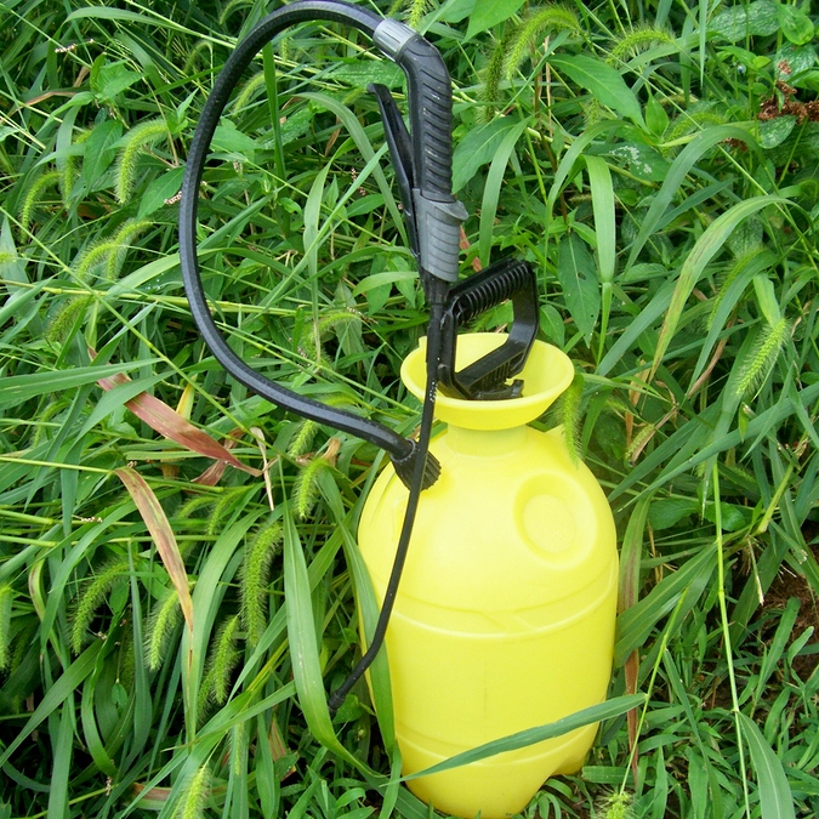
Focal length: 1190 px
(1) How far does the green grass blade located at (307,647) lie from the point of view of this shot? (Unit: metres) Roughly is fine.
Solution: Depth: 0.96 metres.
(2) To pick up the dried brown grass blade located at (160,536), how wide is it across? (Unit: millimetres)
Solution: I'd estimate 17 millimetres.
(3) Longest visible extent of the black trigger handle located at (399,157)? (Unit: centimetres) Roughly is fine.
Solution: 13 centimetres end to end.
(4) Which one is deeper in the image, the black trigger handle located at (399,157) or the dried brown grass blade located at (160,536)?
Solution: the dried brown grass blade
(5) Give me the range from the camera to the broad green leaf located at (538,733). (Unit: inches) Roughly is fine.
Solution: That's 36 inches.
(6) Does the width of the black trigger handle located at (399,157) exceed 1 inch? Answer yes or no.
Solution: no
